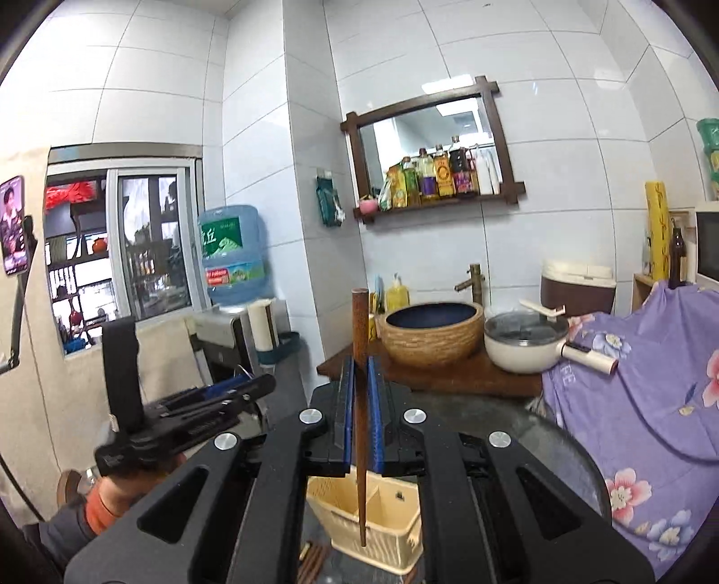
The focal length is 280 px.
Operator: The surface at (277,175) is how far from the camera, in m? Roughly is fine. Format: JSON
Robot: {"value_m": 1.02}
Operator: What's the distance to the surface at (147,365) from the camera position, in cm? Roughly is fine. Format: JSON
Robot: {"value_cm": 86}
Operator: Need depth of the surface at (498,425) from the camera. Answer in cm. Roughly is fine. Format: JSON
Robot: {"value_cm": 52}
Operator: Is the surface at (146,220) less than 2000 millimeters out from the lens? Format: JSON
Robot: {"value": true}
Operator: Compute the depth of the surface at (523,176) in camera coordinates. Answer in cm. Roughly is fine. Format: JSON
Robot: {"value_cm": 91}
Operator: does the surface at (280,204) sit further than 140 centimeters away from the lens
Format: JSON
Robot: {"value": false}
